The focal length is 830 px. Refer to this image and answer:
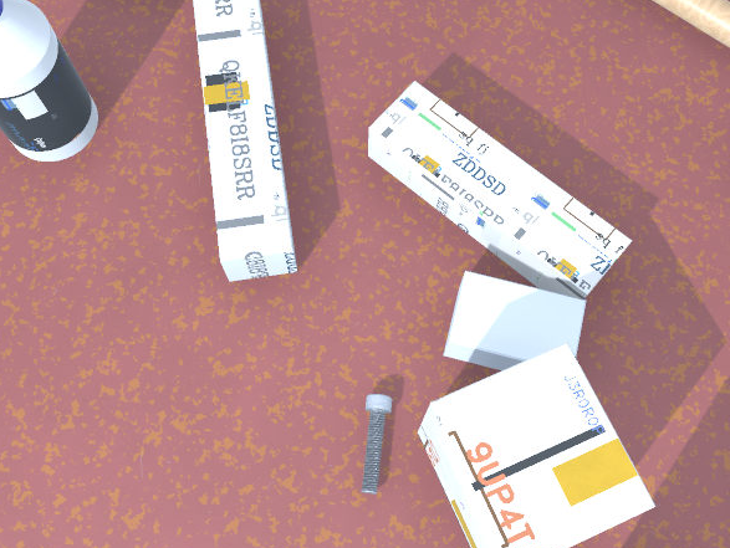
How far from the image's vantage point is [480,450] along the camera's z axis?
1.307 ft

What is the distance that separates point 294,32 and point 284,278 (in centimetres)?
18.7

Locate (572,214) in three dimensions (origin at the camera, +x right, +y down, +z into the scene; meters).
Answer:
(0.126, -0.036, 0.505)

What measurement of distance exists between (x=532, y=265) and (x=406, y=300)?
8.2 cm

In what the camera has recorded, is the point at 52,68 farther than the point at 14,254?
No

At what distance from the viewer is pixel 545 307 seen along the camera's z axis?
49.0 cm

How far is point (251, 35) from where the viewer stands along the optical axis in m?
0.547

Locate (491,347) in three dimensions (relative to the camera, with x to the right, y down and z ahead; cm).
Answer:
(7.3, 4.2, 48.2)

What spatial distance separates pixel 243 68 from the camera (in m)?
0.539

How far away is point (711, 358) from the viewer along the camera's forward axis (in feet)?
1.695

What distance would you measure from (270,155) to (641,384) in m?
0.269

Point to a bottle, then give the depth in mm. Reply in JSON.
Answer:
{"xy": [20, 72], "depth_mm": 470}

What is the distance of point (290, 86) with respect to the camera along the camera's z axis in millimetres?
579

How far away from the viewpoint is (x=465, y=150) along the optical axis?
0.518 metres

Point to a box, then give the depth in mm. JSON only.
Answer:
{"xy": [243, 133], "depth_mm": 523}

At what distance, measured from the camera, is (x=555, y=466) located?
39.6 centimetres

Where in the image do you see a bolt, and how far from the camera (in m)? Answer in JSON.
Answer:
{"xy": [374, 439], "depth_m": 0.486}

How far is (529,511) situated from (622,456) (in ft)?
0.173

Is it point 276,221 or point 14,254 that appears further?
point 14,254
